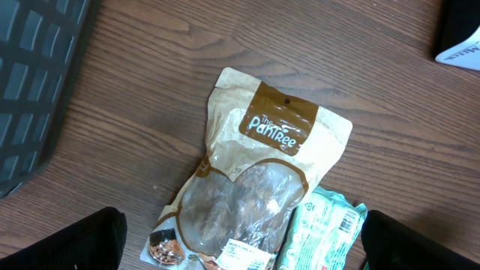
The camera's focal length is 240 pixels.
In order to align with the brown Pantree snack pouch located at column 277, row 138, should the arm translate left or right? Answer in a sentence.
From the hand's current position, the brown Pantree snack pouch located at column 277, row 138 is to the right.
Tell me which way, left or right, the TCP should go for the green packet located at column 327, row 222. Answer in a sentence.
Aligning the TCP with the green packet located at column 327, row 222 requires a shift to the right.
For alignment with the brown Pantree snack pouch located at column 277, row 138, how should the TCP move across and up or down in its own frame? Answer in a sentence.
In the gripper's own frame, pointing the fingers straight at the brown Pantree snack pouch located at column 277, row 138 calls for a shift of 3.9 cm right and 4.1 cm down.
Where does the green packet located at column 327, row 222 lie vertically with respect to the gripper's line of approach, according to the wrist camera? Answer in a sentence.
Measured in the wrist cam image, the green packet located at column 327, row 222's vertical distance from the end effector's aim line is 13.2 cm down.
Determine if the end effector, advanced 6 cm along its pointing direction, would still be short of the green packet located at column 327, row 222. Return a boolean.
True
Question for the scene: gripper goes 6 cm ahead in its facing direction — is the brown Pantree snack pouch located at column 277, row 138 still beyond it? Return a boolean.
True
